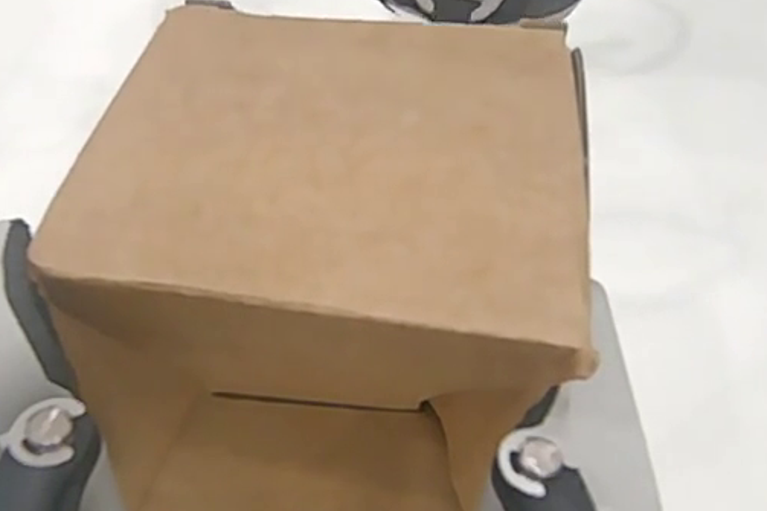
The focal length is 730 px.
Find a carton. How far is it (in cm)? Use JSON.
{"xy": [334, 182], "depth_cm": 11.0}
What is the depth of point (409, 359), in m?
0.10
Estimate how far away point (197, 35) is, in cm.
14.2
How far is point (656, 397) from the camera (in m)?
0.19
